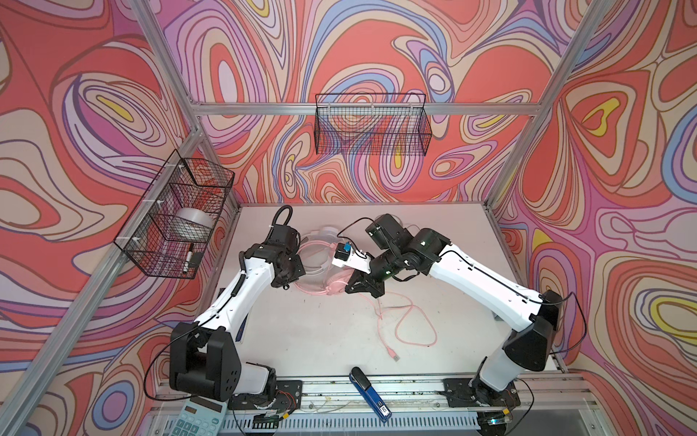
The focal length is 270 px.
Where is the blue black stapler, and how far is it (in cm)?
(378, 405), 69.4 cm
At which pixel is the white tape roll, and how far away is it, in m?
(187, 223), 0.709 m
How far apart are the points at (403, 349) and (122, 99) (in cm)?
102.1
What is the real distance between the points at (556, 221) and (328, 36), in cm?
92.4
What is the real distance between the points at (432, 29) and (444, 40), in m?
0.051
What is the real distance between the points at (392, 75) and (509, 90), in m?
0.413
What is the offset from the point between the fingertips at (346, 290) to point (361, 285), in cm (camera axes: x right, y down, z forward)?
3.6, -1.4, -1.1
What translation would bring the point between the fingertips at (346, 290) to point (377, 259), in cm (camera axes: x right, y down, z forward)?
7.3, -8.8, -7.5
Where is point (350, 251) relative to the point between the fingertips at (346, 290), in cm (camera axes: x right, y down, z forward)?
0.9, -10.6, -8.8
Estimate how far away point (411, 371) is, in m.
0.801
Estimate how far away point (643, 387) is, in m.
0.614
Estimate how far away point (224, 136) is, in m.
1.016
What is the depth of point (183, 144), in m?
0.887
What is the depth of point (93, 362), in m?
0.568
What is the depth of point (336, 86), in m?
0.902
